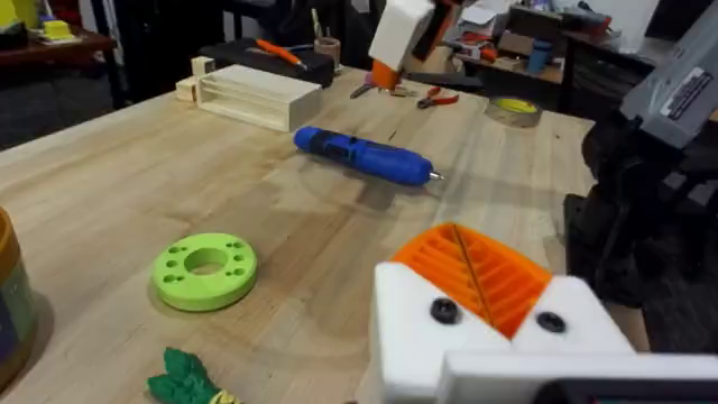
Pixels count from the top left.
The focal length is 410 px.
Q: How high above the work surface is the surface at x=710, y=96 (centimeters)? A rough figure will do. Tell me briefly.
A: It's 20 centimeters up.
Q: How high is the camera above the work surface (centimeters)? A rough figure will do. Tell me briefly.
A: The camera is at 28 centimeters.
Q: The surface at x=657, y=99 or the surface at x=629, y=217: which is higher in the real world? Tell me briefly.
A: The surface at x=657, y=99 is higher.
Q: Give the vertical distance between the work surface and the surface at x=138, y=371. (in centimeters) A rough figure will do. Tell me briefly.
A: It's 0 centimeters up.
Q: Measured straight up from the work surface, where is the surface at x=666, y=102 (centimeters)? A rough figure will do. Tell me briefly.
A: Its height is 19 centimeters.
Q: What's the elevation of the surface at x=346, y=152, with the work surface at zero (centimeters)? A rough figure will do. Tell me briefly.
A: It's 3 centimeters up.
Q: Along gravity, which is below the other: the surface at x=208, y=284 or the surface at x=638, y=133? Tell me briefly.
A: The surface at x=208, y=284 is lower.
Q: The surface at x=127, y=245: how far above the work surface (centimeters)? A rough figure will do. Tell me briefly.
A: It's 0 centimeters up.
